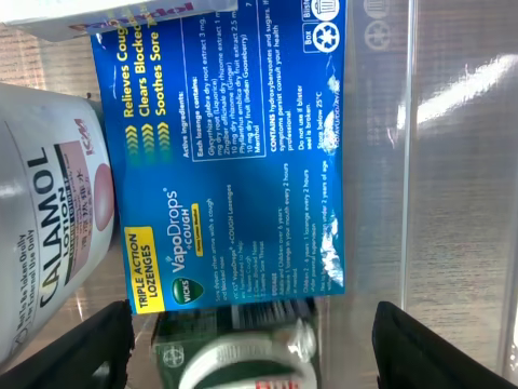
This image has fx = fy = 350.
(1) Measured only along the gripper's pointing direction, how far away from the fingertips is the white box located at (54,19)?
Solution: 15 millimeters.
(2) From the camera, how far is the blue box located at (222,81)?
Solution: 109 millimeters.
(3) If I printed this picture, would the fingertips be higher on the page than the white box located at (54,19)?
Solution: No.
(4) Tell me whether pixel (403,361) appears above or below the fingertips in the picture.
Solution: Below.
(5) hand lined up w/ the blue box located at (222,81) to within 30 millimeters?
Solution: No.
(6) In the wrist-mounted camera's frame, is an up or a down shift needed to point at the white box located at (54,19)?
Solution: Up.
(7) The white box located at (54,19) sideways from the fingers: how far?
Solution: Left by 44 millimeters.
